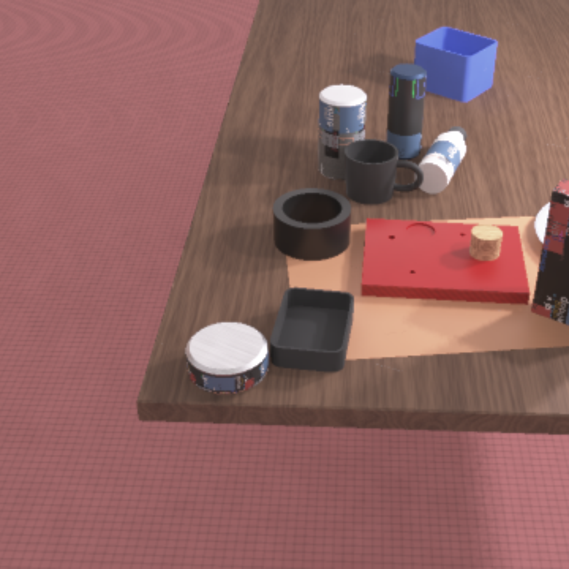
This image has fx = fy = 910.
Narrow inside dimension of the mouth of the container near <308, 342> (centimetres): 7.4 cm
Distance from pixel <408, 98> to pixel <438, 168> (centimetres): 12.1 cm
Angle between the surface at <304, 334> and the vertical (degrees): 90 degrees
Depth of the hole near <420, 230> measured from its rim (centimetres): 0.4 cm
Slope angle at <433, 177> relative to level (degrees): 90 degrees
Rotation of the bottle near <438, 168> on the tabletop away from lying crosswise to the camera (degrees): 67 degrees
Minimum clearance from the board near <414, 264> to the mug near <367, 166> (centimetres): 6.3 cm
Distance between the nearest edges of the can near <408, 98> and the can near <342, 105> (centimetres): 5.2 cm
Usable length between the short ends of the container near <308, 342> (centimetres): 10.5 cm
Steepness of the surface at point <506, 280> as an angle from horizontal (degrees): 0 degrees
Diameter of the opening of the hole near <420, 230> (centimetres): 3.8 cm
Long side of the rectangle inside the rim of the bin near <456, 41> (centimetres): 10.7 cm
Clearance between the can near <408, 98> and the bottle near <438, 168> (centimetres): 2.1 cm
